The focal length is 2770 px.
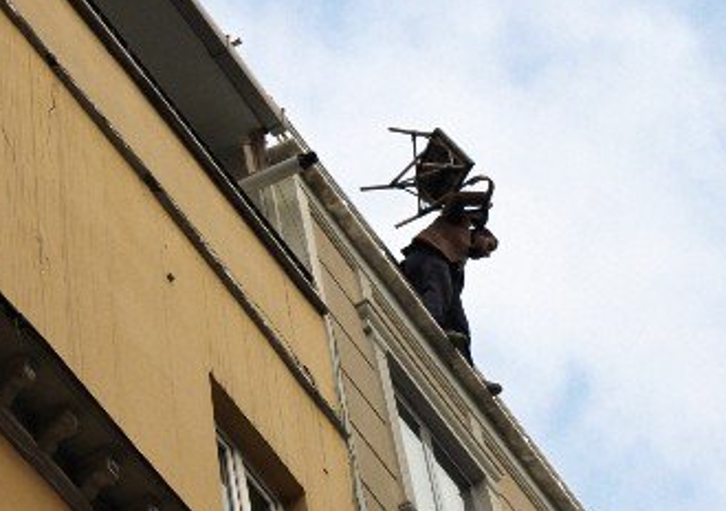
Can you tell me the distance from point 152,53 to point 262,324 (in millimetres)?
4369

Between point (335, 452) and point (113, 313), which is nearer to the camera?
point (113, 313)

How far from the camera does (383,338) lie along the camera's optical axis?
23.1 m

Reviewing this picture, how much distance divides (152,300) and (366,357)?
4.61 meters

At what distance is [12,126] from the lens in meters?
16.9

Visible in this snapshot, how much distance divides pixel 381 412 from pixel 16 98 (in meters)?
5.89

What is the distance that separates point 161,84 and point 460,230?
472 cm

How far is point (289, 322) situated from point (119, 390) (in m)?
4.20

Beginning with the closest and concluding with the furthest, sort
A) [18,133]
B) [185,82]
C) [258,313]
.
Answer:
[18,133] < [258,313] < [185,82]

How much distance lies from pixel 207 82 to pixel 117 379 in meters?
7.32

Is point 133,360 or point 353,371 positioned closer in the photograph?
point 133,360

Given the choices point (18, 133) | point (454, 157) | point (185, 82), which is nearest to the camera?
point (18, 133)

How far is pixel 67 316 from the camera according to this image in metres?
16.6

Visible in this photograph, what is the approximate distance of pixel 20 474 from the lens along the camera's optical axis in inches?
576

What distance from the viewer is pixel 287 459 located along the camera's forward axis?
1935cm

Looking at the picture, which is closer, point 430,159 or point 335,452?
point 335,452

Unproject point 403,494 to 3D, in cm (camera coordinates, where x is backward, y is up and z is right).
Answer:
(-2153, -186, 32)

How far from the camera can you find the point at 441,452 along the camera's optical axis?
23.7m

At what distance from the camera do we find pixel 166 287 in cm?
1854

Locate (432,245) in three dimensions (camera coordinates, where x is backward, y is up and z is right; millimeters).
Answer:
(-27025, 97, 677)

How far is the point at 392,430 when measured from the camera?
22104 mm

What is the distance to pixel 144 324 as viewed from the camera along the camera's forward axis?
1779cm

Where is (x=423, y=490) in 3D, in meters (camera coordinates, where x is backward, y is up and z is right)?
(-22.59, -1.91, 0.49)
